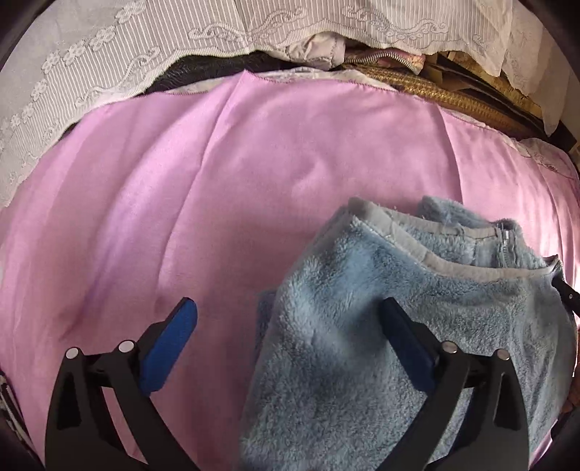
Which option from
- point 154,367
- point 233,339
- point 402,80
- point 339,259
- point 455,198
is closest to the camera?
point 154,367

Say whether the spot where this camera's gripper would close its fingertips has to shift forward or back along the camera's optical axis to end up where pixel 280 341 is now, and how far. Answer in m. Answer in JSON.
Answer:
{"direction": "back", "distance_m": 0.047}

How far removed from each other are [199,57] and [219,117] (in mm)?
181

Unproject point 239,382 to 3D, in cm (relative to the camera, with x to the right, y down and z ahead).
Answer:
(-2.7, 8.4, 10.8)

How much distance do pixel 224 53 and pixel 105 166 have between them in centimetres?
23.8

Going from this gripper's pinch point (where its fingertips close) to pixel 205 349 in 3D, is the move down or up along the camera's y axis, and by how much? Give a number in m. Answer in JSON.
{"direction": "down", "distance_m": 0.033}

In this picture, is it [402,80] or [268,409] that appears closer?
[268,409]

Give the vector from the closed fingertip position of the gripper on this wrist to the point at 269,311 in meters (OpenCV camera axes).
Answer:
(-0.009, 0.003, -0.020)

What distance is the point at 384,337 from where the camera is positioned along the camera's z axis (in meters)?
0.090

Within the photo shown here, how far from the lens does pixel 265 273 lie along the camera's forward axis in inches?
5.59

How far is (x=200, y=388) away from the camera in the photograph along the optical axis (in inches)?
4.08

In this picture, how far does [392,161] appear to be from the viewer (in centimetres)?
17.5

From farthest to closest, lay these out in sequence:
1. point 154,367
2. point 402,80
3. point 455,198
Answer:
point 402,80, point 455,198, point 154,367

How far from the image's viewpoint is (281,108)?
7.66 inches

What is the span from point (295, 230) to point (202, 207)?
74 mm

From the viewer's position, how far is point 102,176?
0.565 ft

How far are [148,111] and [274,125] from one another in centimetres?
17.6

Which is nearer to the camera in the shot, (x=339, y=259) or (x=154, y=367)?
(x=154, y=367)

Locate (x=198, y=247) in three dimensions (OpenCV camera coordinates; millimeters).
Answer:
(-62, 7, 148)

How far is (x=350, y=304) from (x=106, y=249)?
181mm

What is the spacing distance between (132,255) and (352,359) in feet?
0.540

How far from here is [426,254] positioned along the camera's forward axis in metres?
0.097

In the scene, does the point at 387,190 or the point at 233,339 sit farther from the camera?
the point at 387,190

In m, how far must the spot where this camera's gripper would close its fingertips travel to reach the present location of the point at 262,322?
0.026

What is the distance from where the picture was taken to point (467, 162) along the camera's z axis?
0.172 metres

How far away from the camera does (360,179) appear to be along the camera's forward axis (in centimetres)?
17.1

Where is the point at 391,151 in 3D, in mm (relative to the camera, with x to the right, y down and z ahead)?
(96, -80, 178)
